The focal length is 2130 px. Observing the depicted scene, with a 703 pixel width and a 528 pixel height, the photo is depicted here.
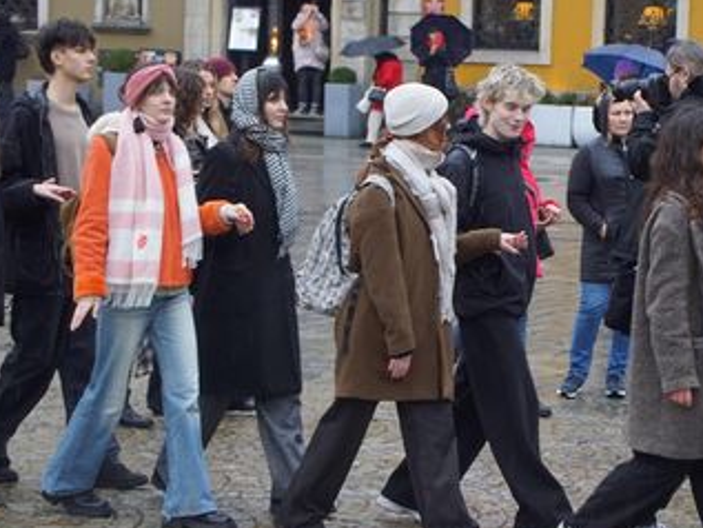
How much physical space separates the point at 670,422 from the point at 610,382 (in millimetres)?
4087

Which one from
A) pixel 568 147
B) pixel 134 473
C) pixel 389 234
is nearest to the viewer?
pixel 389 234

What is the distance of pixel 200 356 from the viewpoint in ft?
27.0

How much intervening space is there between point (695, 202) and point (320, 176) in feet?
55.1

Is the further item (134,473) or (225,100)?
(225,100)

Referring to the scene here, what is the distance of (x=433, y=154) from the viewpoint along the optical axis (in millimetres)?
7572

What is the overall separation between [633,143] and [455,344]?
1496 millimetres

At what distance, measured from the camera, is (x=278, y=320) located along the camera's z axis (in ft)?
26.7

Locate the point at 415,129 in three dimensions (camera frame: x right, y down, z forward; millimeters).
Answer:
(227, -474, 7521)

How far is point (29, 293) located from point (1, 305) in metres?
0.38

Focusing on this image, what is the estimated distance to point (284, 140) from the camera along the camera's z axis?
8.36m

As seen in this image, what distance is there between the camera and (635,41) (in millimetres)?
30641

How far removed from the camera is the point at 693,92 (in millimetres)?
8351

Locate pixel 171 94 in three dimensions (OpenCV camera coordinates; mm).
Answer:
(-675, -639, 8086)

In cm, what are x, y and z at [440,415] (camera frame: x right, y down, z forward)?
(32, 54, 758)

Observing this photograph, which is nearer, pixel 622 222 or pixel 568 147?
pixel 622 222

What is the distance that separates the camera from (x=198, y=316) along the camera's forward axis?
825 centimetres

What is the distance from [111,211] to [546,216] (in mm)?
1859

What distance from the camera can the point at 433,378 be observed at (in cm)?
751

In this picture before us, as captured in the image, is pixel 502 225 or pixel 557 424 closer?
pixel 502 225

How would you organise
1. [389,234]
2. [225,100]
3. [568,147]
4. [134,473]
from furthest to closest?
[568,147], [225,100], [134,473], [389,234]

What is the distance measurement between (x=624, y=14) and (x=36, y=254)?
2312 centimetres

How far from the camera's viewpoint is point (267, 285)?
26.8 feet
